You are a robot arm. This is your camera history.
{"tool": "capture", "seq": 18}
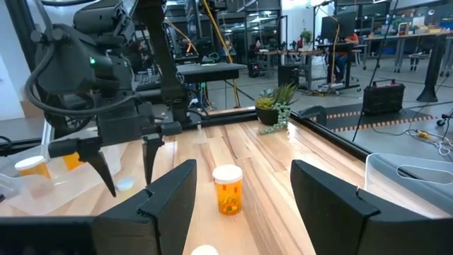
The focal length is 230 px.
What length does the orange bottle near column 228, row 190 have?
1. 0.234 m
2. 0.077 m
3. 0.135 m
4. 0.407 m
2. 0.077 m
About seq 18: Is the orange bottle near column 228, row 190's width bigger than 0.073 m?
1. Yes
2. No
2. No
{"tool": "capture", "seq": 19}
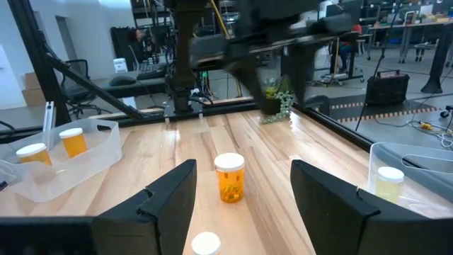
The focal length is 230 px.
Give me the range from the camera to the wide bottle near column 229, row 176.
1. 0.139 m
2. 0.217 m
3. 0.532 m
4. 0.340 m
4. 0.340 m
